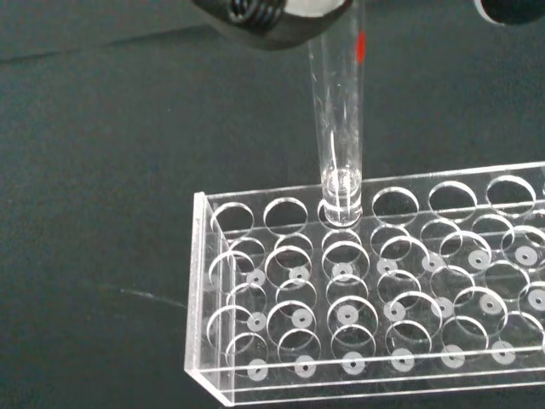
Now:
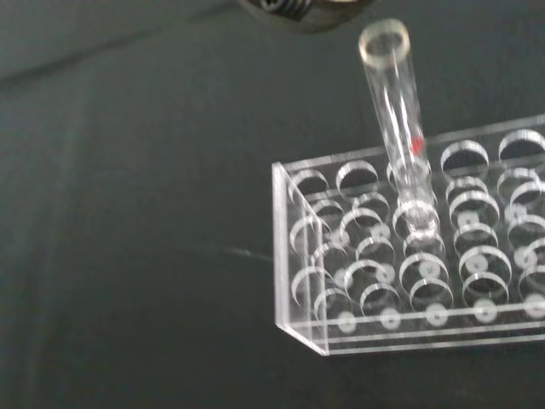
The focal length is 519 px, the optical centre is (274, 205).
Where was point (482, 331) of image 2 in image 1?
[398, 380]
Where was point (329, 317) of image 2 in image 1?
[238, 364]
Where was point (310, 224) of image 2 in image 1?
[227, 261]
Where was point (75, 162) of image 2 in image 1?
out of view
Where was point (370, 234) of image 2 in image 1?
[287, 276]
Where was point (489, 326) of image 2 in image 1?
[406, 377]
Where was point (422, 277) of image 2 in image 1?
[340, 322]
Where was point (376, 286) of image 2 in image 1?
[294, 329]
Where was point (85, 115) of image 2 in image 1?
out of view
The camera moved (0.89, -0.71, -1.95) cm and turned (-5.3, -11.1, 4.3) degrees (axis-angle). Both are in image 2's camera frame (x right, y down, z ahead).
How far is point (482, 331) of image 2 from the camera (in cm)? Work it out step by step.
In image 1: (398, 380)
Lens distortion: small
With the camera's turn undone = (398, 380) rotated by (5.3, 11.1, -4.3) degrees = (518, 324)
Disparity in x = 518 - 482 = 36 px
Pixels from centre = 518 - 274 = 244 px
Depth = (focal length * move right - pixels from centre * move ahead) / disparity = (519 * 0.89 - 244 * (-1.95)) / 36 = (461.91 - (-475.8)) / 36 = 937.71 / 36 = 26.0 cm
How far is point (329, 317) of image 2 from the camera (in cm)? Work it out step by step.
In image 1: (238, 364)
Lens distortion: small
With the camera's turn undone = (238, 364) rotated by (5.3, 11.1, -4.3) degrees = (349, 312)
Disparity in x = 349 - 329 = 20 px
Pixels from centre = 349 - 274 = 75 px
Depth = (focal length * move right - pixels from centre * move ahead) / disparity = (519 * 0.89 - 75 * (-1.95)) / 20 = (461.91 - (-146.25)) / 20 = 608.16 / 20 = 30.4 cm
